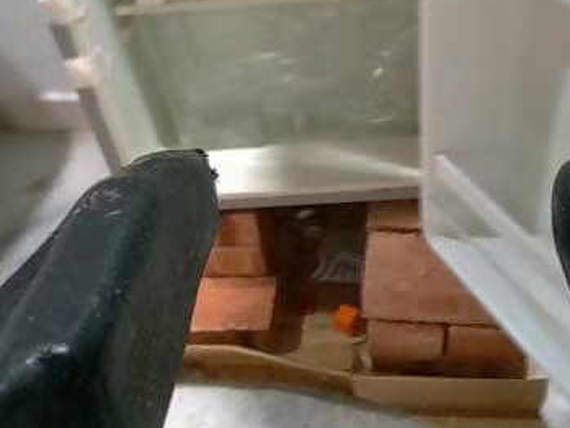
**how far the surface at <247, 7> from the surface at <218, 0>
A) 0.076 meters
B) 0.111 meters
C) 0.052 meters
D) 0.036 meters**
D

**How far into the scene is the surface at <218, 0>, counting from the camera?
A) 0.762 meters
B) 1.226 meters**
A

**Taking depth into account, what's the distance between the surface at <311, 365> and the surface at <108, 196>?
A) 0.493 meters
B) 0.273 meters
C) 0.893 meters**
C

